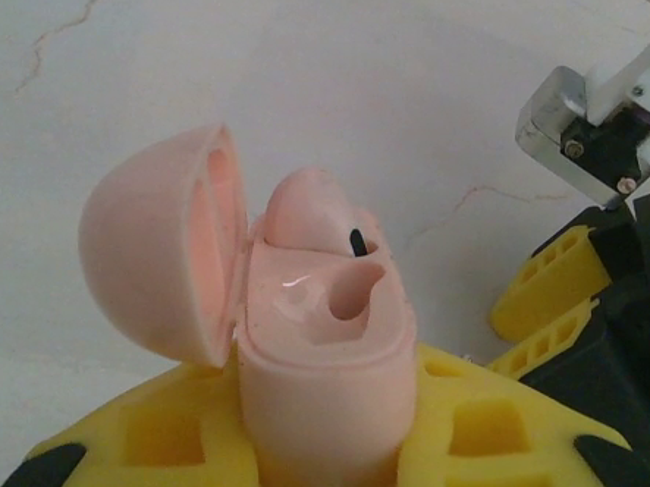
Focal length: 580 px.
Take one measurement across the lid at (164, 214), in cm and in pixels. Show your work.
True span ≈ 2.8 cm
Edge pixels: (144, 346), (177, 135)
Span in the image = √((177 - 144)² + (346 - 135)²) = 214 px
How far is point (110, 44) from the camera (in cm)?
26.1
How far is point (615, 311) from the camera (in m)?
0.181
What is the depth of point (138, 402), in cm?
7.0
